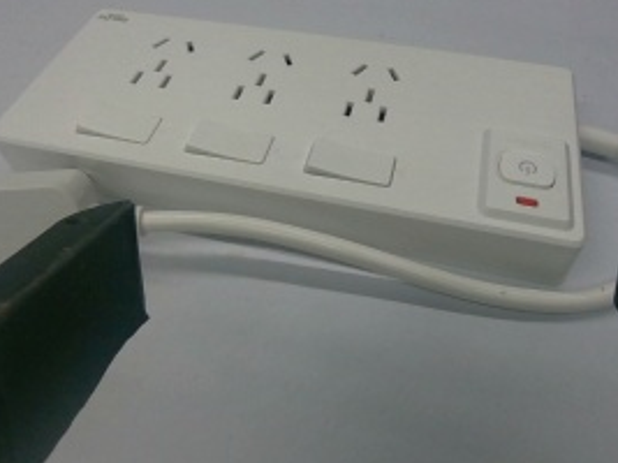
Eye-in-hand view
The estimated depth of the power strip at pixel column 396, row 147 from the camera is 17.6 centimetres.
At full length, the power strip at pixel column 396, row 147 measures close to 21.0 centimetres.
